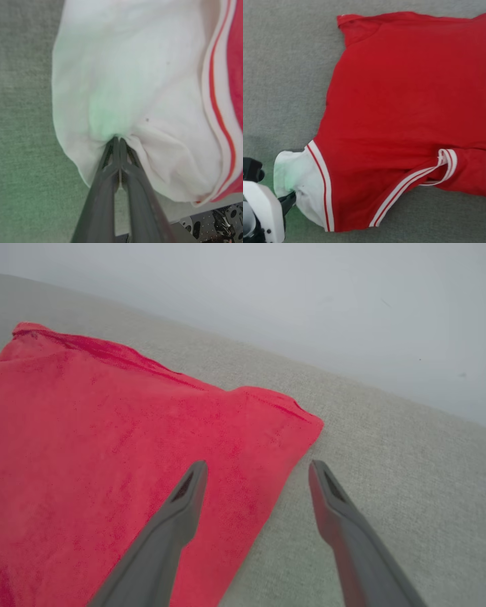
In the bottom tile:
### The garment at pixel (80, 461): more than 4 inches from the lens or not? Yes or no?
Yes

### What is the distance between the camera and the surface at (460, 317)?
That's 0.303 meters.

